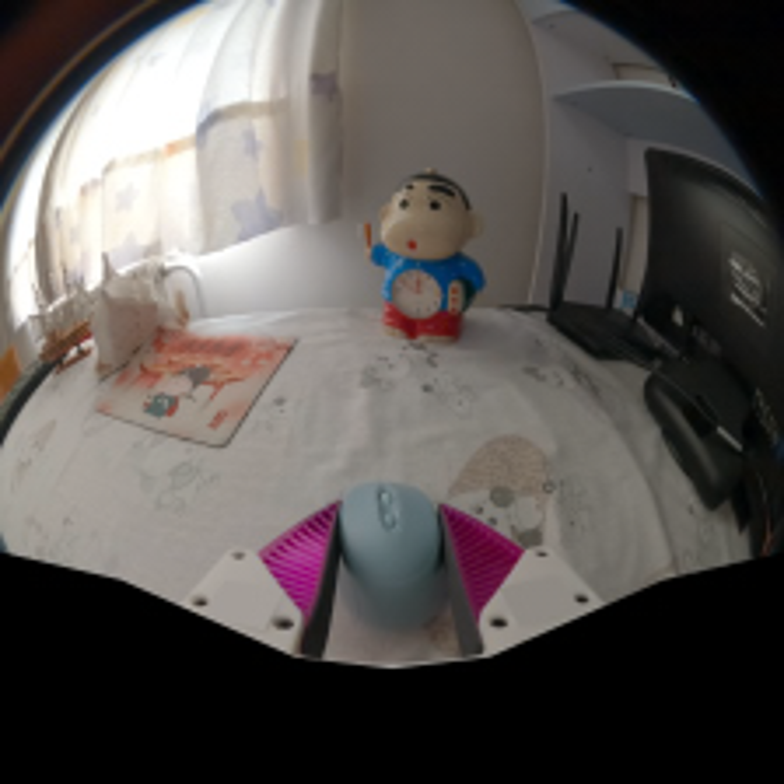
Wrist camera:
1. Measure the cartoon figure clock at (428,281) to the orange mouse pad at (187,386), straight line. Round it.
32cm
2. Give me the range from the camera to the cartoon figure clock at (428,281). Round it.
35cm
